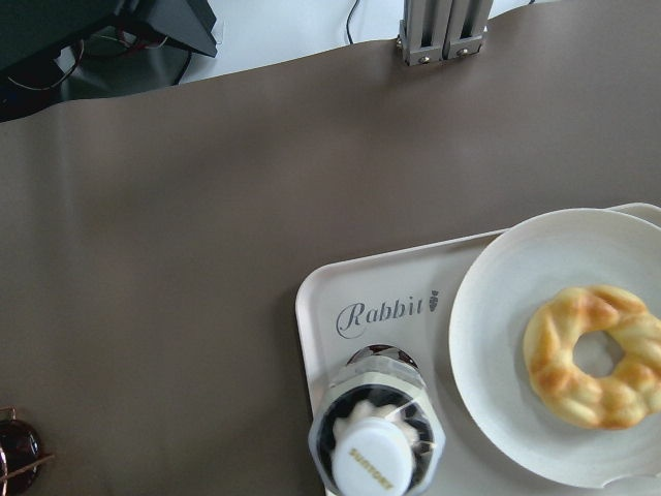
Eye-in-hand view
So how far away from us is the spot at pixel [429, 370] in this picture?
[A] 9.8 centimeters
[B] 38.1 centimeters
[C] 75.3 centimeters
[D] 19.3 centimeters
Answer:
[B] 38.1 centimeters
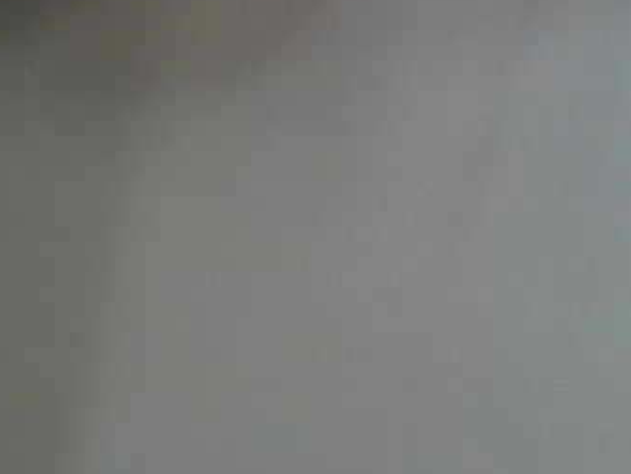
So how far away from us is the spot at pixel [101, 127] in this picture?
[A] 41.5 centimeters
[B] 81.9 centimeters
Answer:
[A] 41.5 centimeters
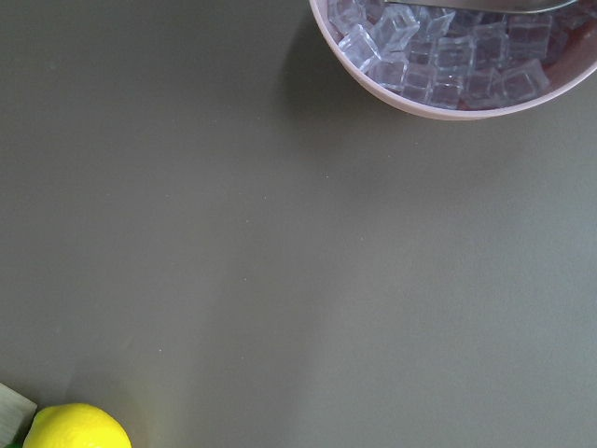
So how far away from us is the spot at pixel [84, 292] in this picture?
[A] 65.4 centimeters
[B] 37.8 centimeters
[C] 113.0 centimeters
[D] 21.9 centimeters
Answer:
[B] 37.8 centimeters
